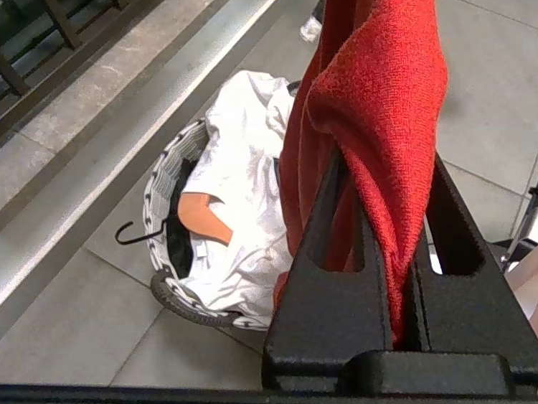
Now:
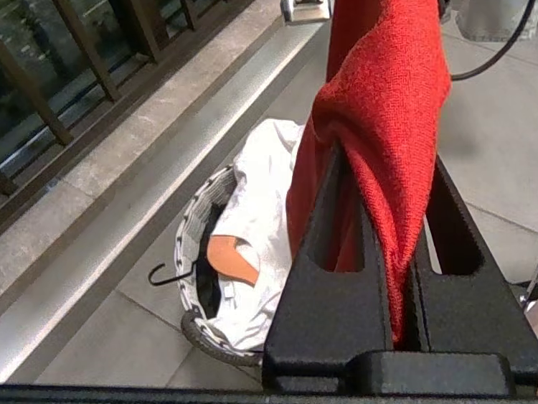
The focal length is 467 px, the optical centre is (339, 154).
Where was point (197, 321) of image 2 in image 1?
[168, 281]
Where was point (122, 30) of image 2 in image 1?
out of view
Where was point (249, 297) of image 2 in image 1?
[222, 256]
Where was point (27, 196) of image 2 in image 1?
out of view
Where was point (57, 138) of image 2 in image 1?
[12, 88]
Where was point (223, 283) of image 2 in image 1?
[195, 242]
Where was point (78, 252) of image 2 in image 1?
[40, 209]
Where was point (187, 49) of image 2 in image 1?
out of view
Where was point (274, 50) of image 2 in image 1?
out of view
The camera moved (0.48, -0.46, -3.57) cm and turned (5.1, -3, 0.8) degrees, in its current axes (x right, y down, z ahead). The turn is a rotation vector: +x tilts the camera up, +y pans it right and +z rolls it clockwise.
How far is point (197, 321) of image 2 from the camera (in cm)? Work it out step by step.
Match in image 1: (168, 281)
Lens distortion: small
Without the rotation = (168, 281) rotated by (-5.1, 3, -0.8) degrees = (193, 326)
Disparity in y = 326 - 321 = 5 px, too small to triangulate
Estimated depth ≈ 71.8 cm
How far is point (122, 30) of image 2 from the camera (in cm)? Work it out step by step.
Match in image 1: out of view, so can't triangulate
Estimated depth ≈ 100.0 cm
